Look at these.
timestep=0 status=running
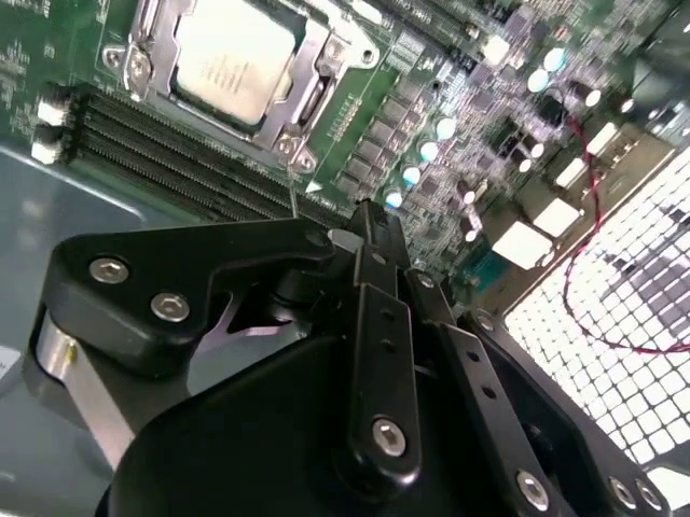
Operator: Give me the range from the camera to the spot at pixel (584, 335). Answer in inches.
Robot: Around 6.4in.
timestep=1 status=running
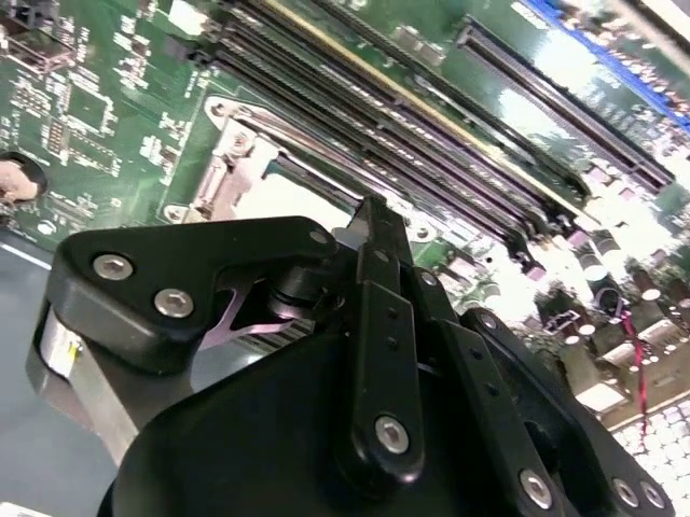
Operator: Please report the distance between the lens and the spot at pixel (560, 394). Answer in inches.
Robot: Around 4.0in.
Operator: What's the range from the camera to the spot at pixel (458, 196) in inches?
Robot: Around 6.6in.
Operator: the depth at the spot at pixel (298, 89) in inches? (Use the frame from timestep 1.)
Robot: Around 5.9in.
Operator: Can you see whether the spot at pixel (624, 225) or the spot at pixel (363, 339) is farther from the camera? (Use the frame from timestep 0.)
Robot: The spot at pixel (624, 225).
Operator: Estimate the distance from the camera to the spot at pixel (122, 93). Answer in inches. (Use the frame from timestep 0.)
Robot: Around 7.6in.
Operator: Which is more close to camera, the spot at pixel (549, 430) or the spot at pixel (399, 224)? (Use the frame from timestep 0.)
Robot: The spot at pixel (549, 430).
